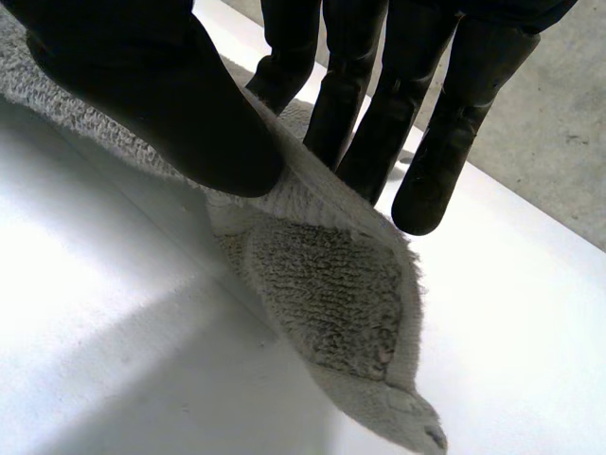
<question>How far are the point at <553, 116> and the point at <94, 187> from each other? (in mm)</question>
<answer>604 millimeters</answer>
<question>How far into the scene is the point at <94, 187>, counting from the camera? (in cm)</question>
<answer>19.7 centimeters</answer>
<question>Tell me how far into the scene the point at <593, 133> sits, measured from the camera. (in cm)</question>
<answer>52.2 centimeters</answer>
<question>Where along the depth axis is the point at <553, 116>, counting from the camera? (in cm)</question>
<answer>53.8 centimeters</answer>
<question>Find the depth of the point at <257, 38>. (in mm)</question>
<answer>632 millimeters</answer>
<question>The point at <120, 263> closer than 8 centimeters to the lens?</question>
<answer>No</answer>
